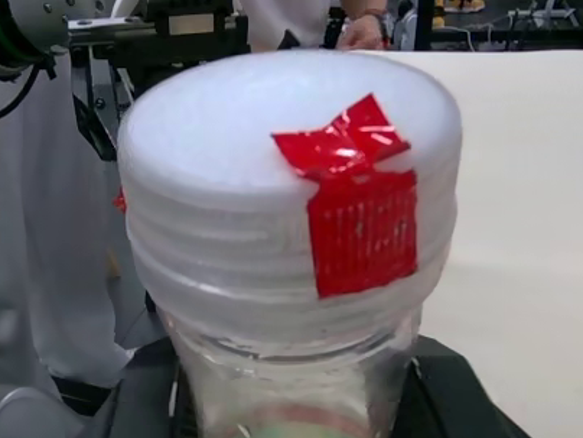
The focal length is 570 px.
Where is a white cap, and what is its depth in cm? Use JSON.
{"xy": [218, 230], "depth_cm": 5.5}
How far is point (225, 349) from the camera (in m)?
0.063
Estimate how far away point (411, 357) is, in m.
0.073
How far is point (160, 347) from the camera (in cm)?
7.9
